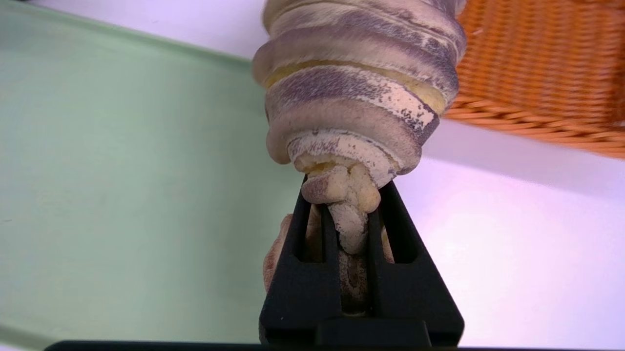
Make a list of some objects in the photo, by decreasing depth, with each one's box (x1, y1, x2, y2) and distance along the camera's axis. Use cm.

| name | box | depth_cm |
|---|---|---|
| orange wicker basket | [447, 0, 625, 159] | 26.5 |
| green tray | [0, 0, 302, 349] | 26.5 |

